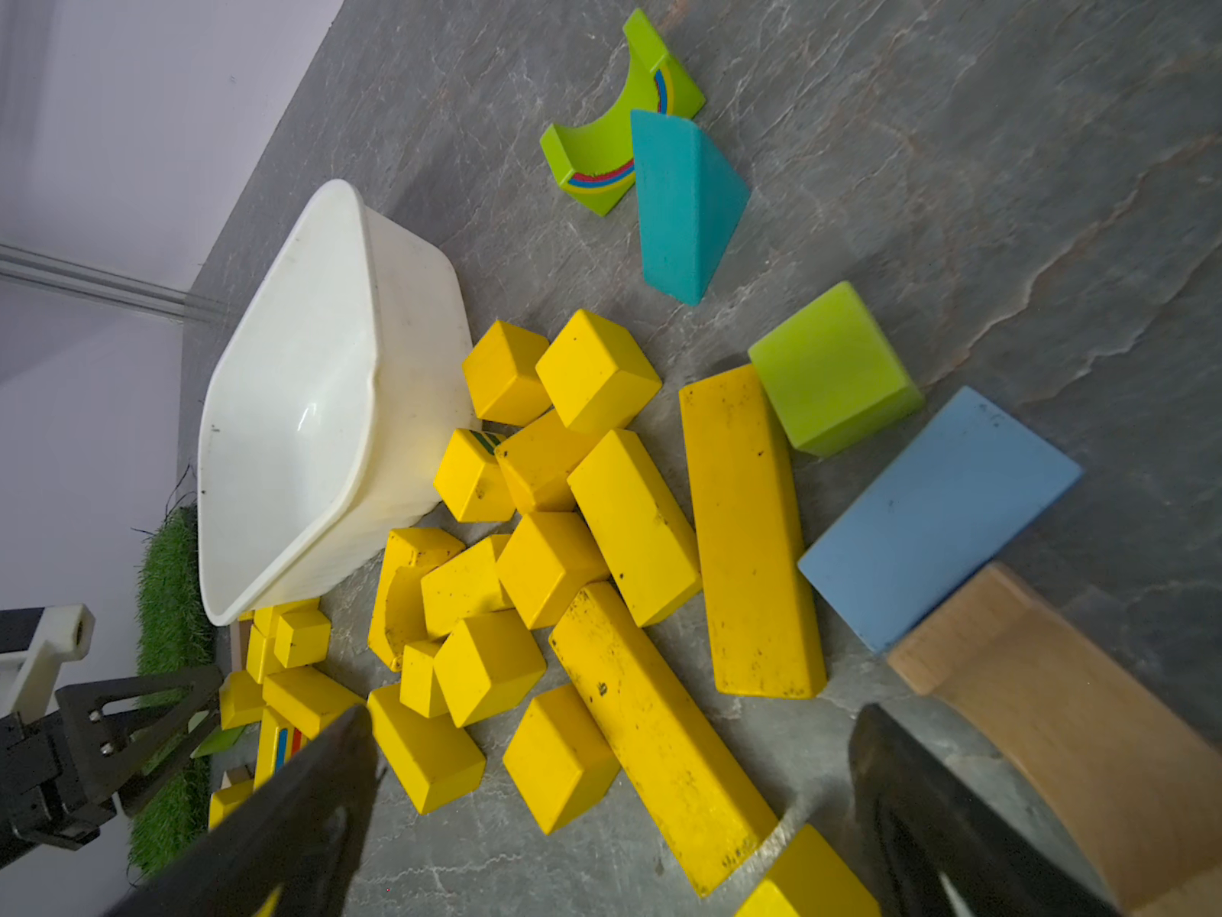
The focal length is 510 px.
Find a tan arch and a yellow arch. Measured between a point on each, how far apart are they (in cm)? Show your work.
Tan arch: at (1094, 738), depth ≈ 10.6 cm
Yellow arch: at (397, 594), depth ≈ 25.8 cm
Difference across the image ≈ 20.6 cm
Depth difference = 25.8 − 10.6 = 15.2 cm
Straight-line distance = √(difference across the image² + depth difference²) = √(20.6² + 15.2²) = 25.6 cm
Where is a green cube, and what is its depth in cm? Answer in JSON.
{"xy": [830, 370], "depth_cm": 13.0}
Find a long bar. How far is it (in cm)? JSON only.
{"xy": [656, 738], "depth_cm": 16.8}
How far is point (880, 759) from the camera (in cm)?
9.2
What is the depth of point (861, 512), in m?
0.135
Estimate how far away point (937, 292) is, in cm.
14.3
